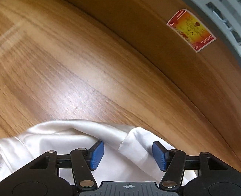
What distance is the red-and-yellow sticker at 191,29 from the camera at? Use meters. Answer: 0.162 meters
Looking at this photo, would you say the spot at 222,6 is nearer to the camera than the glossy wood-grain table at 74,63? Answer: Yes
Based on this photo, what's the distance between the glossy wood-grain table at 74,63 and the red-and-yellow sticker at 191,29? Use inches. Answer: 6.8 inches
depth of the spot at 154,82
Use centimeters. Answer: 24.1 centimeters
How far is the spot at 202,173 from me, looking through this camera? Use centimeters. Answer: 5.9 centimeters
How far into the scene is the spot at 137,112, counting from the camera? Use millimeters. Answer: 210 millimeters
